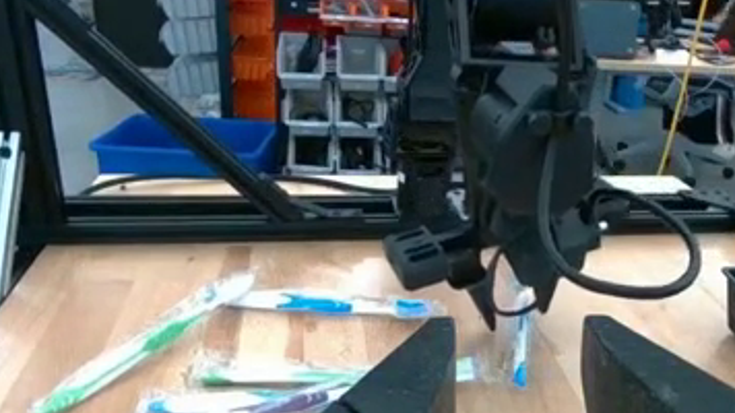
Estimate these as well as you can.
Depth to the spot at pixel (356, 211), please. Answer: about 68.8 cm
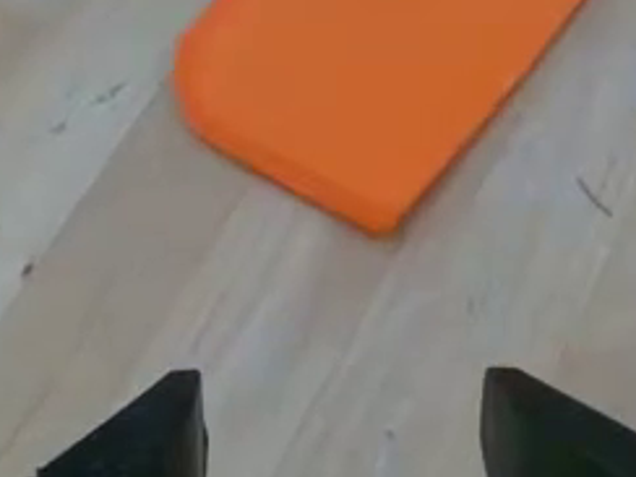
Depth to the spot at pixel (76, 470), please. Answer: about 7.5 cm
